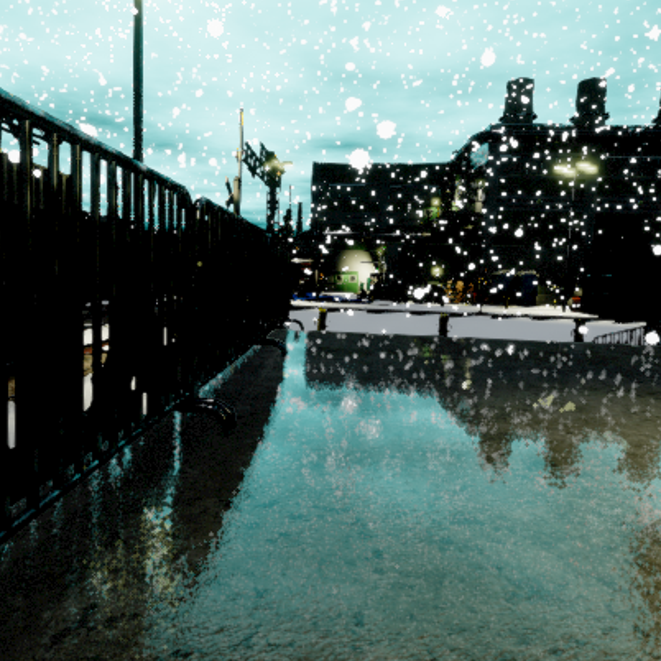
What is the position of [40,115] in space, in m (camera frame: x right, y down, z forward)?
(-0.58, -0.43, 1.00)

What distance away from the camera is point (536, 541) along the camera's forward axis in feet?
4.63

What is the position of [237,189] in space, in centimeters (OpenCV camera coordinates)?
(-313, -467, 1724)

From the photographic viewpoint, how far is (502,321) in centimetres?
3067

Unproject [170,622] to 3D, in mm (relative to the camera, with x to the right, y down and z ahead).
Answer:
(-310, 559, 992)

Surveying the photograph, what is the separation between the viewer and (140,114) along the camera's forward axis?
42.9 ft

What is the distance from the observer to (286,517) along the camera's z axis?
1455mm

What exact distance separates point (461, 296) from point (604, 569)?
1751 inches

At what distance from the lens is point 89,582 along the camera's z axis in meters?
1.09

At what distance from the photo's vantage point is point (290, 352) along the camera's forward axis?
4.41 metres

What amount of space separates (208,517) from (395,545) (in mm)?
506

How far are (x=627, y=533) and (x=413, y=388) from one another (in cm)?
176

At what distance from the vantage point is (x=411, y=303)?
44.8 metres

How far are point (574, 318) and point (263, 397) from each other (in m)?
33.8

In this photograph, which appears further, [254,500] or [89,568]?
[254,500]

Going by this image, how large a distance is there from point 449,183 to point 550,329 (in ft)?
121

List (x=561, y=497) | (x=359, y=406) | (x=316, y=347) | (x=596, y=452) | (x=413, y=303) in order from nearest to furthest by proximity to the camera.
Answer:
1. (x=561, y=497)
2. (x=596, y=452)
3. (x=359, y=406)
4. (x=316, y=347)
5. (x=413, y=303)

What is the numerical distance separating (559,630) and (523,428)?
1485mm

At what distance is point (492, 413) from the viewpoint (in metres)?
2.72

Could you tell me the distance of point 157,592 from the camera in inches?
42.5

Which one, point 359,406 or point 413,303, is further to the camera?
point 413,303

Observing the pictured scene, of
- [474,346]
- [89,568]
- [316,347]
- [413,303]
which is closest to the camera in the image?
[89,568]

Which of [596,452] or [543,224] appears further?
[543,224]
